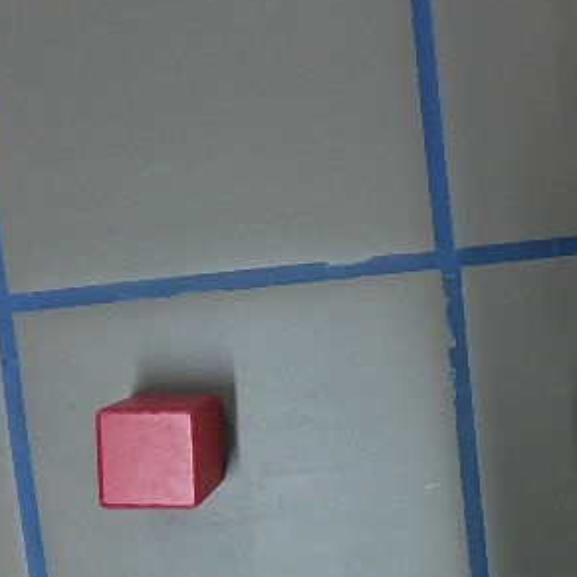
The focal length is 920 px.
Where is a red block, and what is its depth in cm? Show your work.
Location: (161, 441)
Endpoints: (98, 451), (225, 451)
Size in the image = 225 - 98 = 127 px
Real size ≈ 6.6 cm
Depth = focal length * real size / size in the image = 920 * 6.6 / 127 = 47.8 cm
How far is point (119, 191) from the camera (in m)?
0.48
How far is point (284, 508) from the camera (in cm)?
49.4
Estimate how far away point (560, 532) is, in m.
0.49
